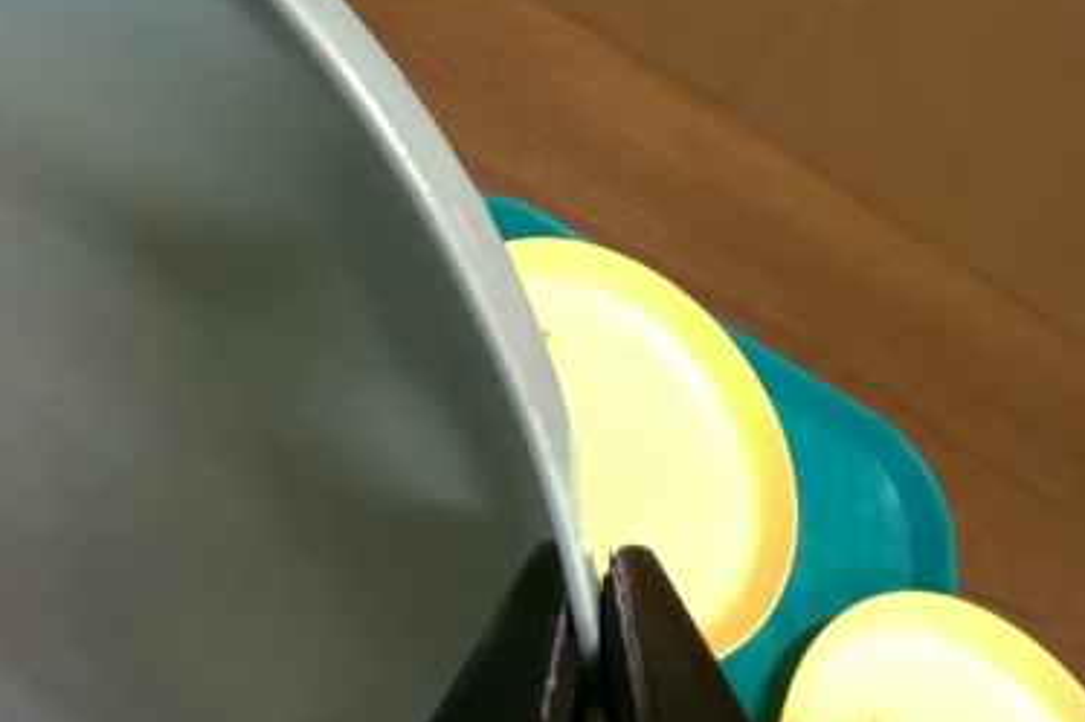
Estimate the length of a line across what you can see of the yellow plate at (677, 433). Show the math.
Real size ~ 17.7 cm
Edges: (623, 255), (727, 650)
Size in pixels = sqrt((727 - 623)**2 + (650 - 255)**2) = 408 px
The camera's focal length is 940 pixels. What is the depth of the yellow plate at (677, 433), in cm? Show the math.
Depth = focal length * real size / size in pixels = 940 * 17.7 / 408 = 40.8 cm
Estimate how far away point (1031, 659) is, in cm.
43.5
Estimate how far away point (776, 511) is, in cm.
41.8
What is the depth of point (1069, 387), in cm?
64.0
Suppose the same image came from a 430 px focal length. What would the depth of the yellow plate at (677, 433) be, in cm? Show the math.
Depth = focal length * real size / size in pixels = 430 * 17.7 / 408 = 18.7 cm
